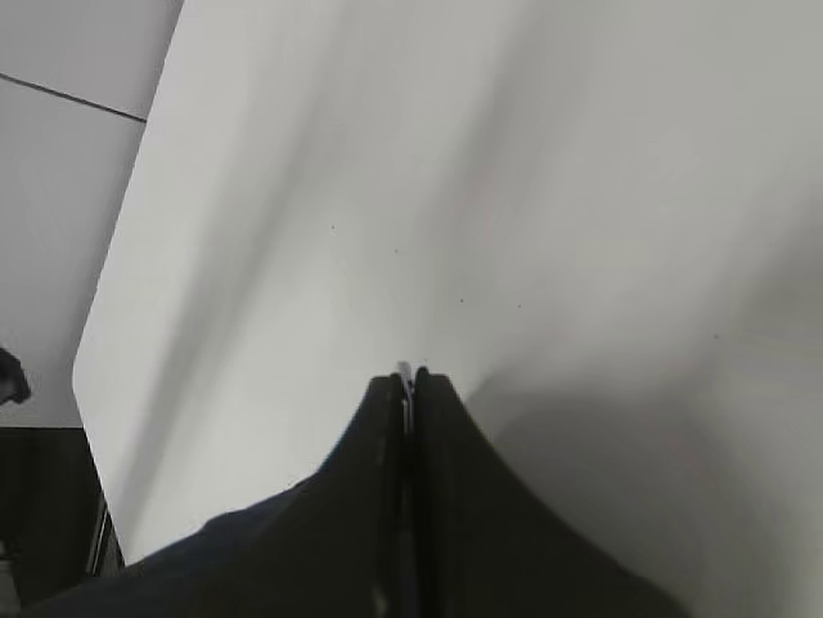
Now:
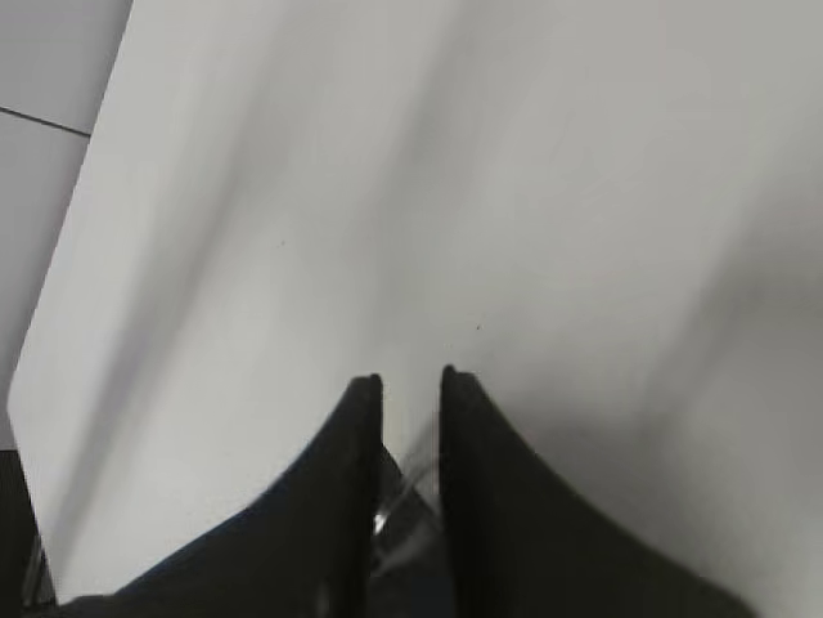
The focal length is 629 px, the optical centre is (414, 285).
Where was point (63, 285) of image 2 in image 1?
[123, 267]
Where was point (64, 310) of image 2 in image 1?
[125, 292]
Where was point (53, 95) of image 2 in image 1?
[112, 82]
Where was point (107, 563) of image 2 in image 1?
[175, 531]
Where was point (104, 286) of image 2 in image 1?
[165, 266]
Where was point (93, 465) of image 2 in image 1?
[158, 438]
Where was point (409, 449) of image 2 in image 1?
hidden
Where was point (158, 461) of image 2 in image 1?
[225, 432]
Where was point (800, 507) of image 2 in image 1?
out of view
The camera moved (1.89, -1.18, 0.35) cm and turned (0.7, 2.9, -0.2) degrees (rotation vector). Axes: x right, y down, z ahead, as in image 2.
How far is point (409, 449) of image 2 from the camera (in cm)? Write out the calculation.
Match in image 1: hidden, so can't triangulate
Depth by eye ≈ 27.3 cm
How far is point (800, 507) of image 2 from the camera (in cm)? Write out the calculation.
Match in image 1: out of view, so can't triangulate
Depth by eye ≈ 16.8 cm
